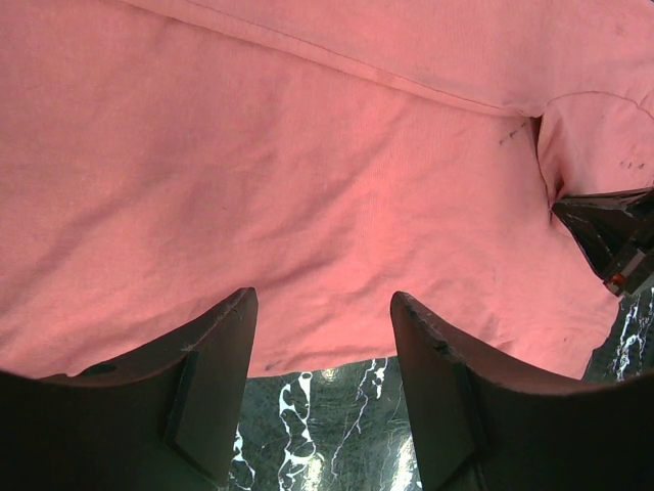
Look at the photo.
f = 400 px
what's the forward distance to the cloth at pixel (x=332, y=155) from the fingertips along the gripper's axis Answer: 12.9 cm
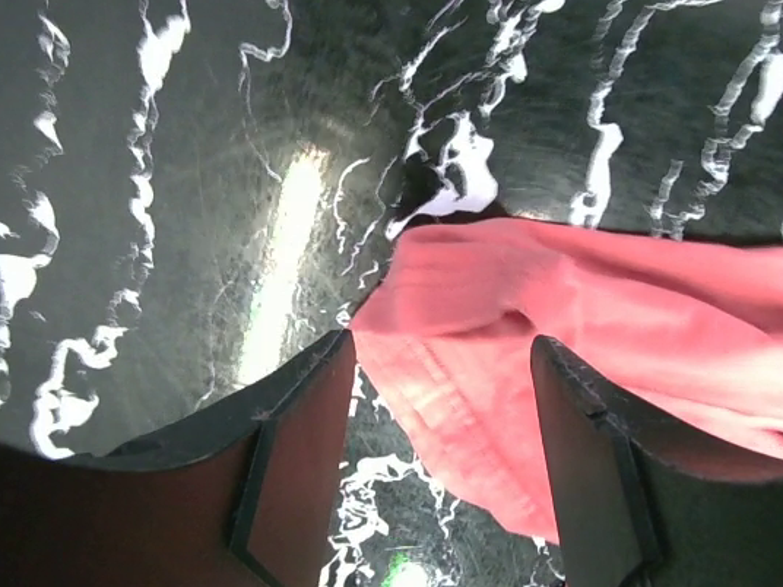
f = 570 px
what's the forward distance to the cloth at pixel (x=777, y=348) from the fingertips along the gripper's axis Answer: 4.1 cm
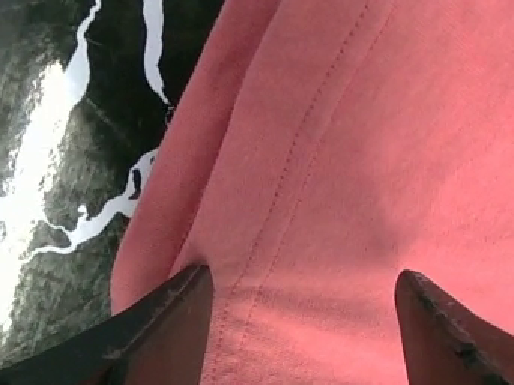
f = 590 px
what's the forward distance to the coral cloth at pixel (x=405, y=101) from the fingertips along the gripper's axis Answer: 2.7 cm
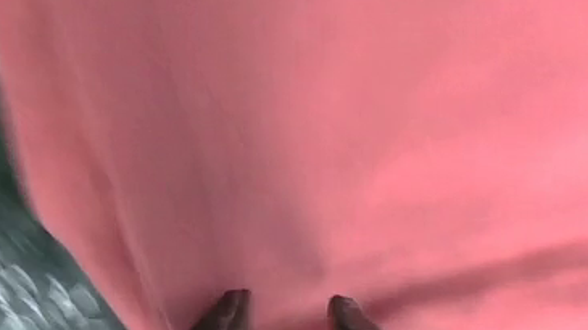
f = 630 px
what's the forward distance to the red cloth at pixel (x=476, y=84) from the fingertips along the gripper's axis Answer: 4.5 cm
